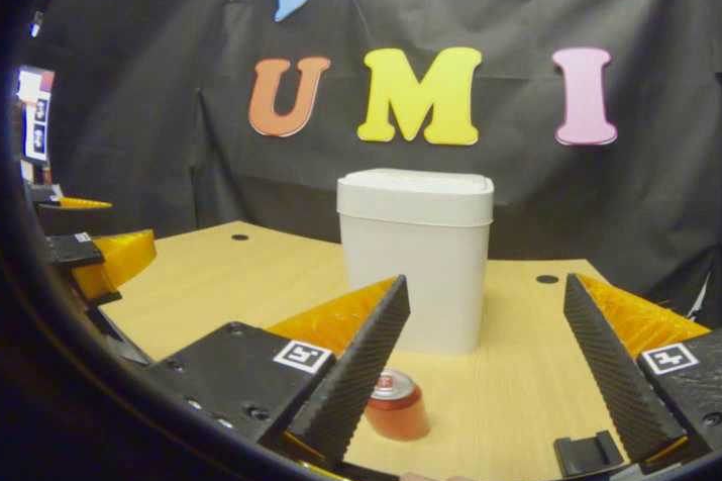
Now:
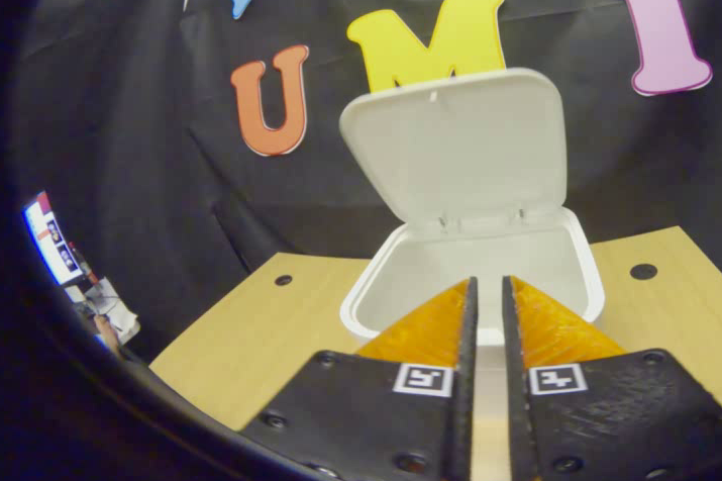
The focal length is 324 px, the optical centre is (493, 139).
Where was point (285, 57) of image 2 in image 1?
[308, 63]
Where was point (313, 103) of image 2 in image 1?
[319, 104]
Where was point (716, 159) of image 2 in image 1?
[618, 203]
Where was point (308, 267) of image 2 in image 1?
[263, 234]
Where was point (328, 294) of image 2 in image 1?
[276, 253]
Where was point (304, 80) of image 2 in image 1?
[318, 85]
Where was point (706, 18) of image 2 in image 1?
[621, 96]
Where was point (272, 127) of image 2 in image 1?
[277, 113]
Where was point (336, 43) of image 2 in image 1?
[353, 64]
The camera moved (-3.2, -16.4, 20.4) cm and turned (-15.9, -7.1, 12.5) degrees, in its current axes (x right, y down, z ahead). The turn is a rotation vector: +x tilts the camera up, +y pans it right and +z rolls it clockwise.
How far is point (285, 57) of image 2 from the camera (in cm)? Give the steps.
Same point in image 1: (308, 63)
Lens distortion: too large to triangulate
Estimated depth: about 66.5 cm
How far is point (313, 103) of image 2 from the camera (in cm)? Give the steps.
Same point in image 1: (319, 104)
Lens distortion: too large to triangulate
Estimated depth: about 67.8 cm
